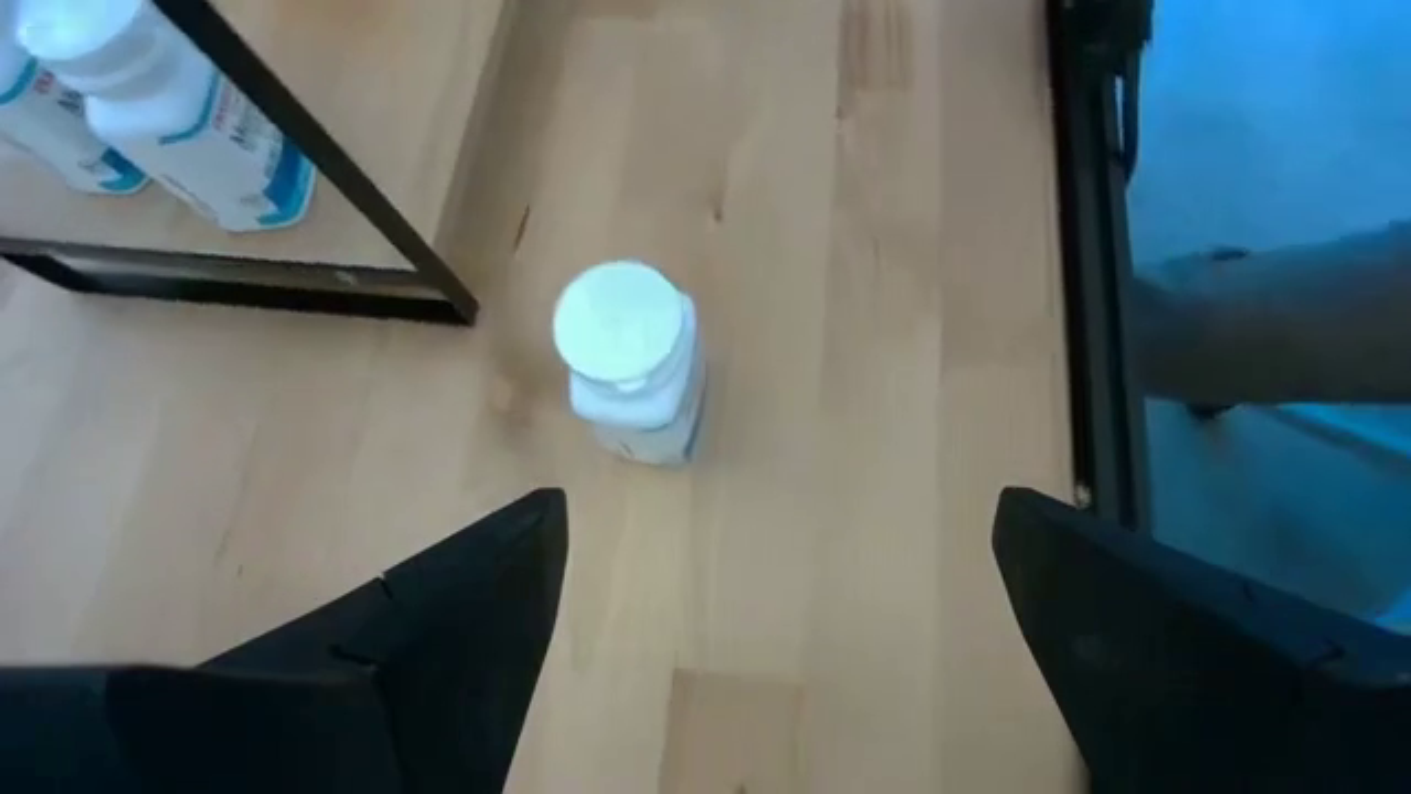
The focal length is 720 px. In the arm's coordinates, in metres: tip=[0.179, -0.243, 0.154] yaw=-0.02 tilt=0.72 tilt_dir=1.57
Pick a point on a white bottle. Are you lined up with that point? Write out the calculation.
White bottle: at (625, 316)
Going straight down, the gripper lands at: (748, 616)
Error right in the image ≈ -0.038 m
Error up in the image ≈ 0.079 m
Image right, in the arm's axes = (cos(yaw), sin(yaw)) = (cos(-0.02), sin(-0.02)) = (1.000, -0.020)
Image up, in the arm's axes = (-sin(yaw), cos(yaw)) = (0.020, 1.000)
Move = error right × image right + error up × image up = -0.038 × (1.000, -0.020) + 0.079 × (0.020, 1.000) = (-0.036, 0.080) m
New position = tip + move = (0.179, -0.243) + (-0.036, 0.080) = (0.143, -0.163) m
Length of the move = √((-0.036)² + 0.080²) = 0.088 m
Lined up (within 0.02 m)? 0.088 ≥ 0.02, so no
